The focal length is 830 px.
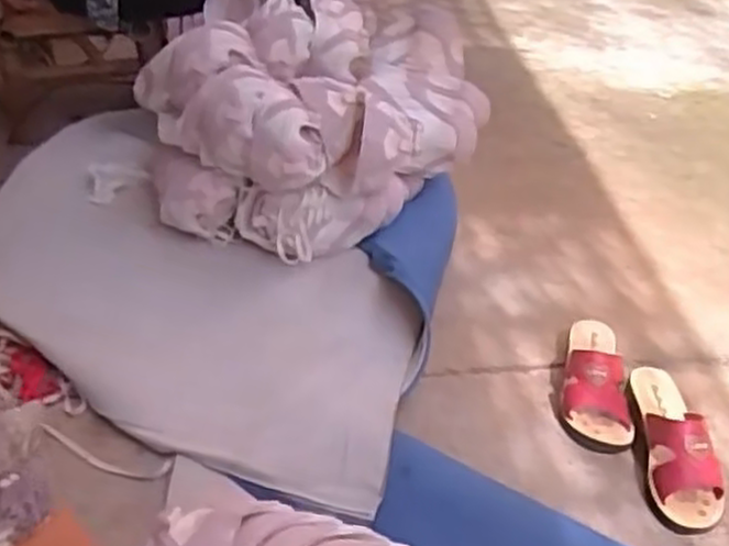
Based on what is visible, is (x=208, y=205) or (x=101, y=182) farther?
(x=101, y=182)

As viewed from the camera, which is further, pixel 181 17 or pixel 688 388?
pixel 181 17

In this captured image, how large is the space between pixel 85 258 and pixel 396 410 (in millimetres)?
669

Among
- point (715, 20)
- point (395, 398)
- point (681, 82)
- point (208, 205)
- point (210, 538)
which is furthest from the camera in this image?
point (715, 20)

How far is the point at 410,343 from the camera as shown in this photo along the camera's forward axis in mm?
1103

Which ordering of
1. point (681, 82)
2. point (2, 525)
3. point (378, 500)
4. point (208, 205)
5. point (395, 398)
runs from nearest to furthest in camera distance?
point (2, 525) < point (378, 500) < point (395, 398) < point (208, 205) < point (681, 82)

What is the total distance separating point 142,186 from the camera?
4.686 ft

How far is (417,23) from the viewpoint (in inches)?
50.75

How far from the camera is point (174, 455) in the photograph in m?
0.985

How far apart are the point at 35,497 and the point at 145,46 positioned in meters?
1.303

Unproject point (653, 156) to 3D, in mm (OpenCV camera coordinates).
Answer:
(569, -228, 1628)

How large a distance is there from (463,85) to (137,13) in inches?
22.66

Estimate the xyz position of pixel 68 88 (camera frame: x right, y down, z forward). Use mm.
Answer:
(-546, -340, 1567)

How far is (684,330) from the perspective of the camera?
1.207 metres

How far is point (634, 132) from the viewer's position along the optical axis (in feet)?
5.484

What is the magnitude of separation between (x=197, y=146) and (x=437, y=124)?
14.09 inches

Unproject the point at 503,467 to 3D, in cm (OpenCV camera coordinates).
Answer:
(16.6, 23.4, 98.4)

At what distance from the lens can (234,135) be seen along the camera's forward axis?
1.151 m

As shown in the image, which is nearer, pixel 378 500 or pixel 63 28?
pixel 378 500

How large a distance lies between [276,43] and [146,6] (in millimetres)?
255

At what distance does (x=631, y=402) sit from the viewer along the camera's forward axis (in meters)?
1.044

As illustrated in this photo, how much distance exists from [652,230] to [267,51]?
0.713 m

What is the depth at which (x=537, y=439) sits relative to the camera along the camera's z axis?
1.032 metres
